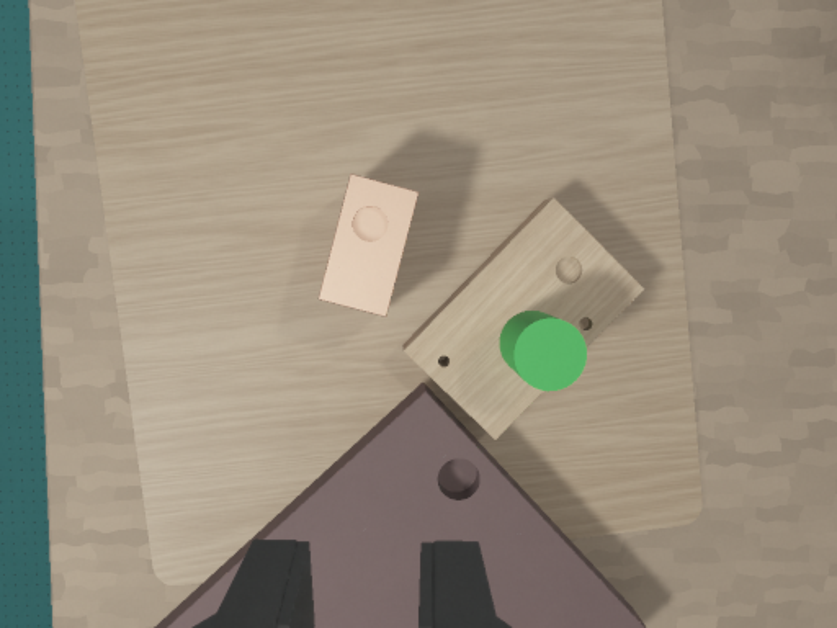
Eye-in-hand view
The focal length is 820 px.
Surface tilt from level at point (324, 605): 0 deg
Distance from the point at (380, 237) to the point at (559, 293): 105mm
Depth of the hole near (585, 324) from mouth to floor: 8mm
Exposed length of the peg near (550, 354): 52mm
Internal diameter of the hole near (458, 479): 23mm
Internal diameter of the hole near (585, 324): 7mm
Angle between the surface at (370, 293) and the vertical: 90 deg
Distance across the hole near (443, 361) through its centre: 6mm
